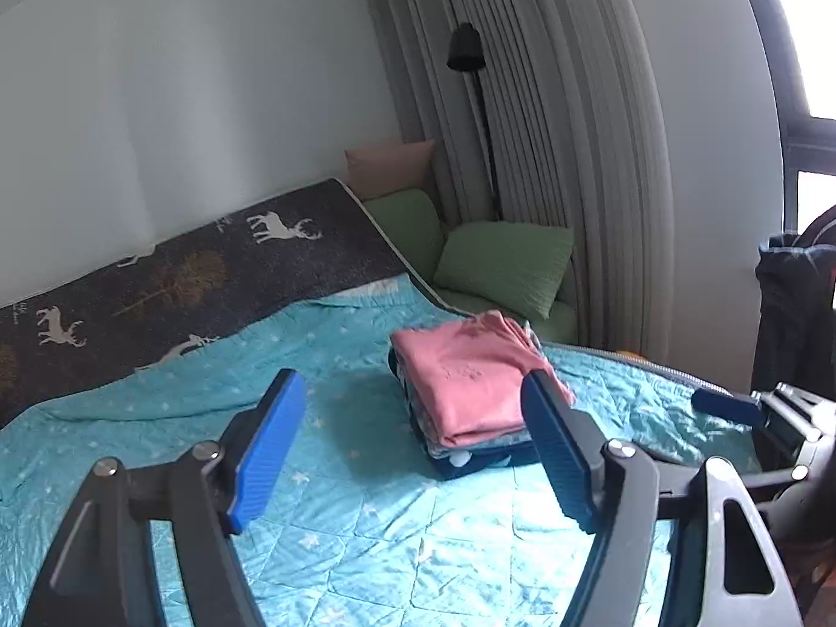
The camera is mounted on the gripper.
How broad is the pink pillow? [centimeters]
19.8
Depth of the turquoise bedspread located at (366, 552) from the viewer? [centimeters]
34.5
Work out how far the pink pillow located at (391, 165) is from the turquoise bedspread. [centimeters]
133.0
Who is nearer to the camera, the pink pillow or the black floor lamp?
black floor lamp
